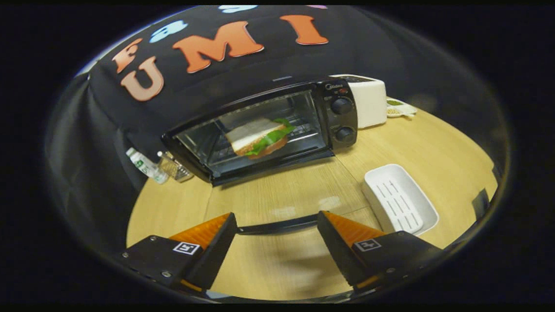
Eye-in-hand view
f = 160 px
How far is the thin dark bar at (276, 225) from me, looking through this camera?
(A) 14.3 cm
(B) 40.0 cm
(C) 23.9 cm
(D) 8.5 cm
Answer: C
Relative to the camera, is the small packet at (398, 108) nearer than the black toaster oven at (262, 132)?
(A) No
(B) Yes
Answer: A
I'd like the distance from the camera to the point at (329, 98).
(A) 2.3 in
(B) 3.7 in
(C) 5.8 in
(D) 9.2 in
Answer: D
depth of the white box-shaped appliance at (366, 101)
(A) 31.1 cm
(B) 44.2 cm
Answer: A
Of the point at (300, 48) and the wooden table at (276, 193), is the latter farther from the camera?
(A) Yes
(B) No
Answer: B
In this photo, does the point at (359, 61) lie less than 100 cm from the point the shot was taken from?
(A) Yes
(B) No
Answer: A
